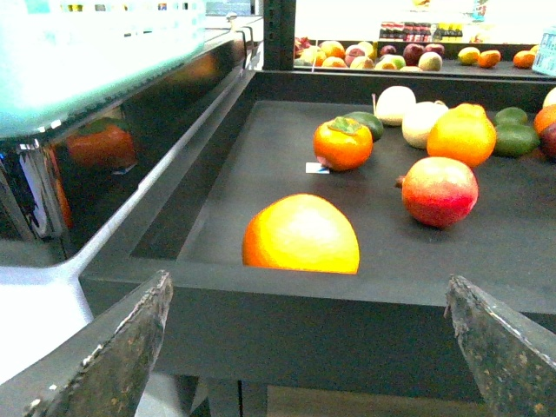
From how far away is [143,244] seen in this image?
0.835 feet

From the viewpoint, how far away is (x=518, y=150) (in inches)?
22.10

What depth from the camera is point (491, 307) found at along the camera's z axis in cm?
8.2

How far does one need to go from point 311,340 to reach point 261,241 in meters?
0.078

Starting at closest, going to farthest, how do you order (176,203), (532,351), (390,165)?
(532,351), (176,203), (390,165)

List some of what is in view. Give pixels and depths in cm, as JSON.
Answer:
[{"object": "blushed fruit", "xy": [300, 235], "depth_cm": 25.1}]

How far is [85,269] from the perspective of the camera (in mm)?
219

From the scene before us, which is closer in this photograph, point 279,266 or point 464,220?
point 279,266

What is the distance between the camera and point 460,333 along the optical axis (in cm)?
9.4

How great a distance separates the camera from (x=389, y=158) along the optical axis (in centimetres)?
58.4

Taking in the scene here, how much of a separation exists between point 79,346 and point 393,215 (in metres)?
0.400

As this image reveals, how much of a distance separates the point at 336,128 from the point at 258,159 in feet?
0.466

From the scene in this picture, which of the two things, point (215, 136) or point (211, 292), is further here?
point (215, 136)

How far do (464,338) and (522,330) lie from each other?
1.9cm

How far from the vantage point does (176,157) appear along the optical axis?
0.389 meters

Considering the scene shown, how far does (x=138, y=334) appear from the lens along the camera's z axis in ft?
0.265

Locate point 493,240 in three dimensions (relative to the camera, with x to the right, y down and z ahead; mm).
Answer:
(240, 32, 381)

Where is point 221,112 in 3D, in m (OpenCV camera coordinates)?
(-0.090, -0.159, 0.554)
